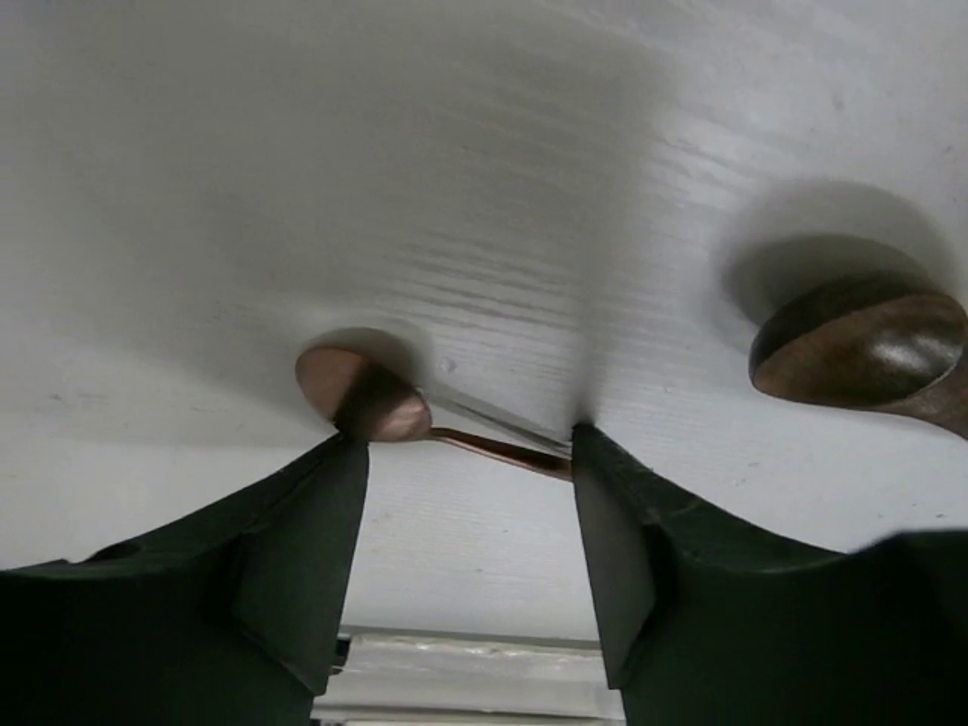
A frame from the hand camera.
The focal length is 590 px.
What is the separation between the fingertips and the small copper spoon at column 368, row 401?
3.0 cm

How far is the dark brown spoon at column 879, row 341 laterally from where the fingertips are?
6.9 cm to the right

